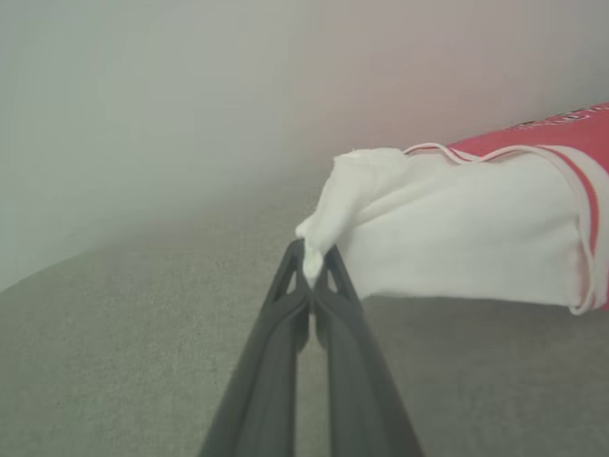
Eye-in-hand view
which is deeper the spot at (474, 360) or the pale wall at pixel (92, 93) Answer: I'd go with the pale wall at pixel (92, 93).
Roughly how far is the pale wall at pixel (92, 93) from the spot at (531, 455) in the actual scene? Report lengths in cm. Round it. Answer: approx 51 cm
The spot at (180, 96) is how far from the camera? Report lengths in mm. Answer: Its depth is about 410 mm.
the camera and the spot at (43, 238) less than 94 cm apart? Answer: Yep
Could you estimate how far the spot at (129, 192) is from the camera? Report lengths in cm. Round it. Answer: 50 cm from the camera.
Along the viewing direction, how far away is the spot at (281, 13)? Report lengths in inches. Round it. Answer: Roughly 14 in from the viewpoint.
